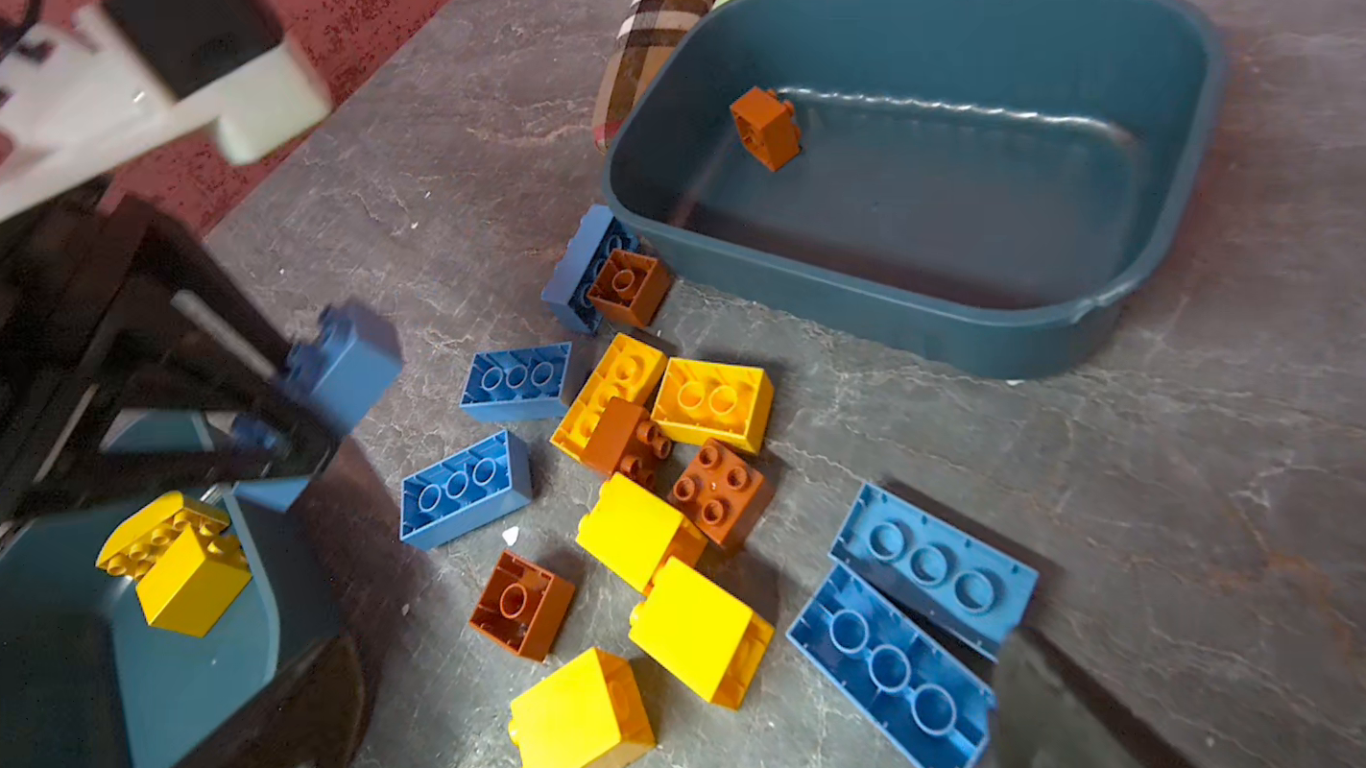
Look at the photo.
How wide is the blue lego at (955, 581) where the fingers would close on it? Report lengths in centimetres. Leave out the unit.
3.2
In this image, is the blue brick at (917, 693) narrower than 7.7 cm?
Yep
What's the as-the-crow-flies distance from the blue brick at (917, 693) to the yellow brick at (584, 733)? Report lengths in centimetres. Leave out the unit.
11.5
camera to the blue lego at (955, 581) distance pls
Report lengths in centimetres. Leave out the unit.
22.6
